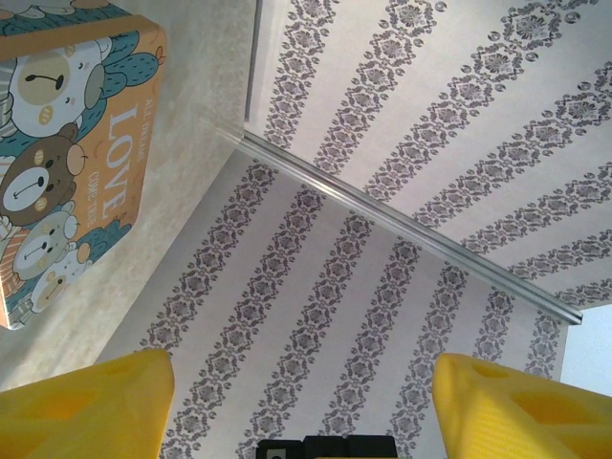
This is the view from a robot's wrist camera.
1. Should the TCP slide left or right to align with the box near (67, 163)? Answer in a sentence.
In this image, the box near (67, 163) sits on the gripper's left.
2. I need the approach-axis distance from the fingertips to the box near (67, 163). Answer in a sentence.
In the pointing direction, the distance still to close between the jaws and the box near (67, 163) is 12.3 centimeters.
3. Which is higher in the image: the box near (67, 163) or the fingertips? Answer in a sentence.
The box near (67, 163) is higher in the image.
